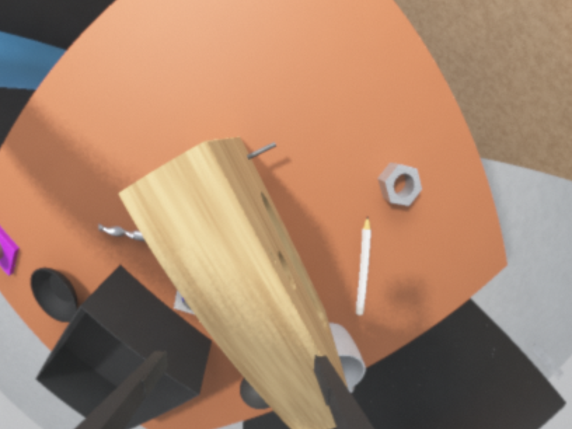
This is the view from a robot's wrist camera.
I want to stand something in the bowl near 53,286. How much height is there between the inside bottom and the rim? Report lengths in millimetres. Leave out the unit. 25
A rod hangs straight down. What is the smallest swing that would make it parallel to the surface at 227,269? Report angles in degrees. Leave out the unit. 90
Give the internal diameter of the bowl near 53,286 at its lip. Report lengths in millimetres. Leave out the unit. 82
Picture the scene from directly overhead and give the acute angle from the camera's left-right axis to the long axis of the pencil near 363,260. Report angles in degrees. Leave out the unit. 87
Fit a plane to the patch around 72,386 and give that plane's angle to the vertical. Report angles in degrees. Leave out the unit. 0
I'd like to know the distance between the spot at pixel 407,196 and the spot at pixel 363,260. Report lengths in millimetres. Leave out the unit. 83
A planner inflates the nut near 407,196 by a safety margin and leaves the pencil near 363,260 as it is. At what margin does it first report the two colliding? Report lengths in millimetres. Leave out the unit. 26
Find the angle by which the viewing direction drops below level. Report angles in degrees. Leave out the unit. 73
